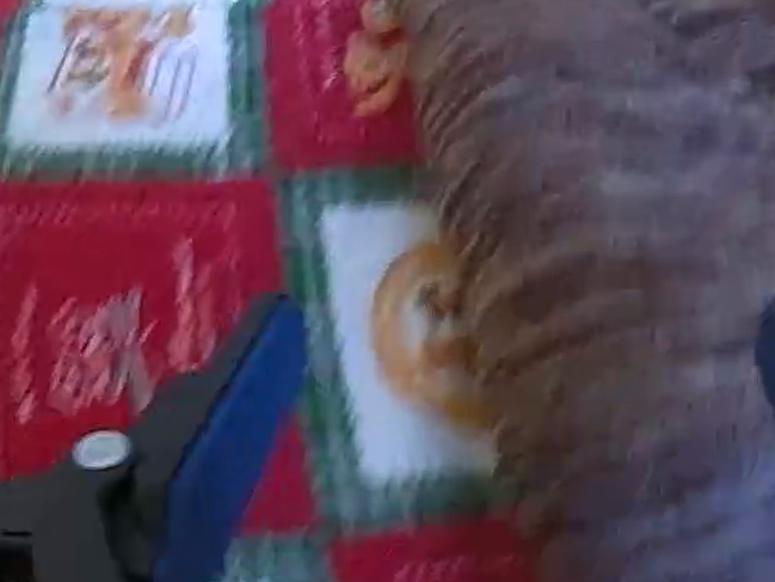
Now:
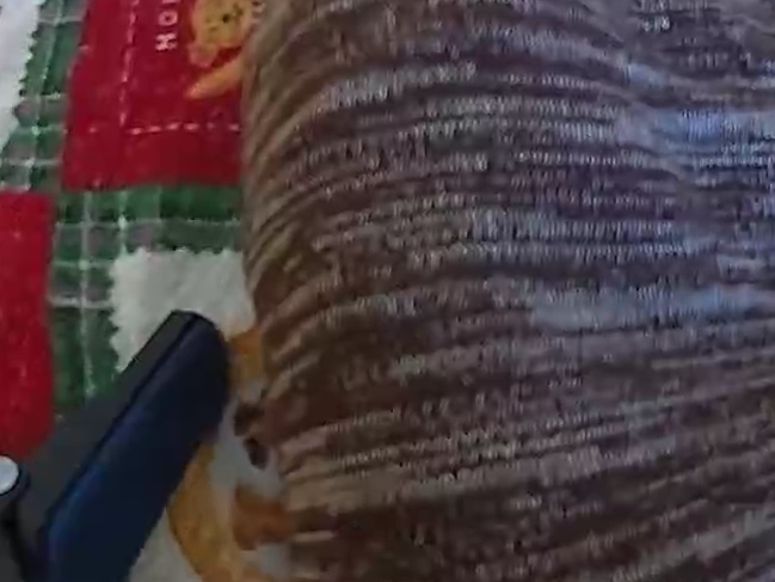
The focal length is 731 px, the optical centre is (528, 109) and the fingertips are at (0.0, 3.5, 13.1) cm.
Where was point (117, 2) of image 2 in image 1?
[288, 53]
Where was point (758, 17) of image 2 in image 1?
[706, 61]
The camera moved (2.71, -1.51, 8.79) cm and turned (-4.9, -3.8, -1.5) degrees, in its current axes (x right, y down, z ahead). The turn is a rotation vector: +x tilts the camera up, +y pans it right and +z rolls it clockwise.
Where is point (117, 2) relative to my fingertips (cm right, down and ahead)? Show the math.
Same point in image 1: (288, 53)
Lens distortion: too large to triangulate
Depth by eye ≈ 13.8 cm
Right of the camera ≈ -8.8 cm
Down from the camera ≈ -2.3 cm
Offset = (right, down, depth) - fingertips = (-8.8, -2.3, 13.8) - (0.0, 3.5, 13.1) = (-8.8, -5.8, 0.7) cm
Between the fingers? no
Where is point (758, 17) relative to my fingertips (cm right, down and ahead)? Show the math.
Same point in image 1: (706, 61)
Lens distortion: too large to triangulate
Depth by eye ≈ 11.8 cm
Right of the camera ≈ 3.9 cm
Down from the camera ≈ -1.5 cm
Offset = (right, down, depth) - fingertips = (3.9, -1.5, 11.8) - (0.0, 3.5, 13.1) = (3.9, -5.0, -1.3) cm
Between the fingers? no
